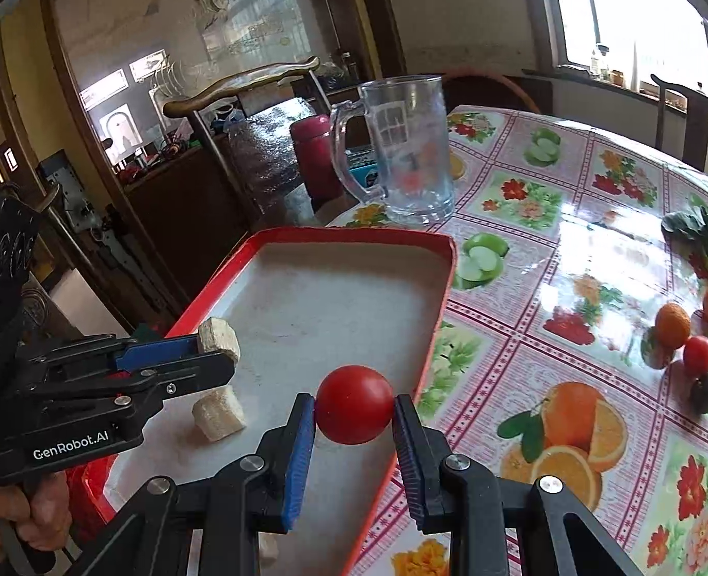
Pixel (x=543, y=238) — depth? 26.7 cm
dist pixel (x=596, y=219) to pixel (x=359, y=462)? 33.4 cm
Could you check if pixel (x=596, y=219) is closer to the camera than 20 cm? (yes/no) no
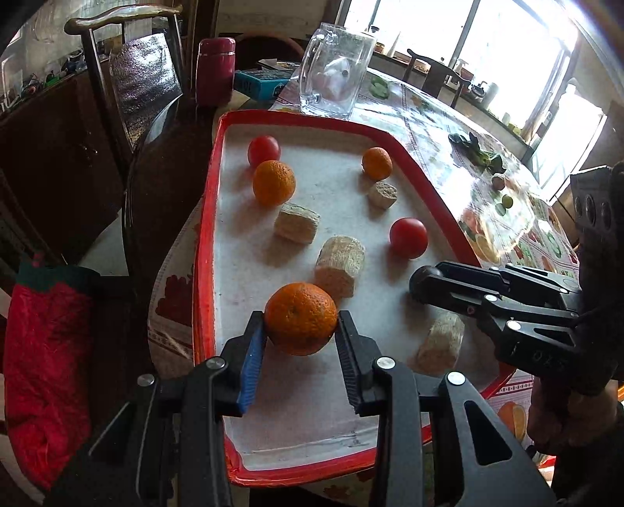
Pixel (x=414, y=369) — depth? 13.1 cm
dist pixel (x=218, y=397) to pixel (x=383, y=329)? 11.4 cm
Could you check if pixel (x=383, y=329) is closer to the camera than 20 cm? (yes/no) yes
